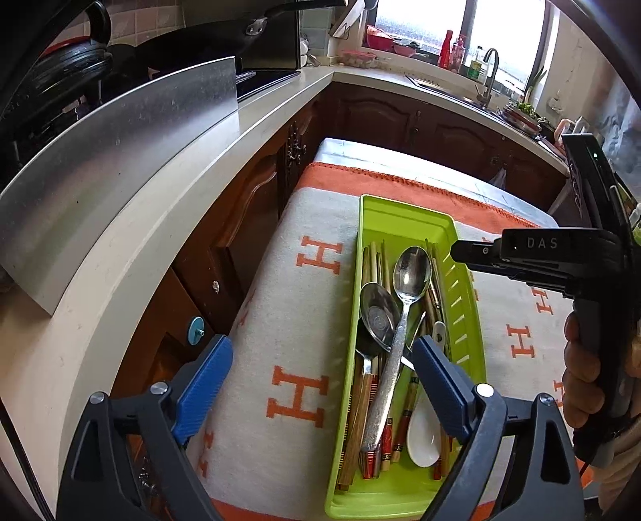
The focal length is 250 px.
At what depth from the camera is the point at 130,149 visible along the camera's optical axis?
142mm

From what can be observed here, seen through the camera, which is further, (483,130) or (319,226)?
(483,130)

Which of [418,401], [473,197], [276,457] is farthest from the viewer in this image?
[473,197]

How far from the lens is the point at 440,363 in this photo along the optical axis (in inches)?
3.34

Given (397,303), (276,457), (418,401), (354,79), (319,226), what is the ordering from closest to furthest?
(276,457) < (418,401) < (397,303) < (319,226) < (354,79)

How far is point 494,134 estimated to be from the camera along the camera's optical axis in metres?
0.648

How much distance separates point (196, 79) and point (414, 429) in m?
0.396

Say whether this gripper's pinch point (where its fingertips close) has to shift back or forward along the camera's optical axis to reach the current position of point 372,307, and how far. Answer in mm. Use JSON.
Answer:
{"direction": "forward", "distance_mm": 78}

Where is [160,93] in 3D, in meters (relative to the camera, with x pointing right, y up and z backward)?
(-0.145, 0.163, -0.146)

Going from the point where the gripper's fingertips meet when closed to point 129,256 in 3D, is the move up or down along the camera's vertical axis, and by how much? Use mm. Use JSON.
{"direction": "up", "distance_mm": 45}

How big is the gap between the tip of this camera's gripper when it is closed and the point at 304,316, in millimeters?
95

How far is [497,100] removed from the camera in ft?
2.692

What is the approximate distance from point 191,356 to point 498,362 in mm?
365

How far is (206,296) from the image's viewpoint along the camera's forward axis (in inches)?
11.31

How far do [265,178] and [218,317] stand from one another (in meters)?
0.255

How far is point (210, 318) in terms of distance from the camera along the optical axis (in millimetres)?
306

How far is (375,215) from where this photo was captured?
284 millimetres

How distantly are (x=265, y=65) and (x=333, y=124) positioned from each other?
1.116ft

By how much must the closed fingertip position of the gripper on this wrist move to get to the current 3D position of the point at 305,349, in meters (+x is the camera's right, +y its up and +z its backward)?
(-0.012, -0.032, -0.075)

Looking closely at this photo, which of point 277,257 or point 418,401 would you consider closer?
point 418,401

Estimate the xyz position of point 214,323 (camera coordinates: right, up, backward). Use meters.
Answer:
(-0.147, -0.072, -0.321)

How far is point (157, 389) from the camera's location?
6.6 cm

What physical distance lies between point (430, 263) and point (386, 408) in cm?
15.0

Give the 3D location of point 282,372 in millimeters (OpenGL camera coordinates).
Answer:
(-30, -83, -191)

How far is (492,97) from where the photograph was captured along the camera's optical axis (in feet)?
2.681

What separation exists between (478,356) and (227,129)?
35.2 cm

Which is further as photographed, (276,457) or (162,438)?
(276,457)
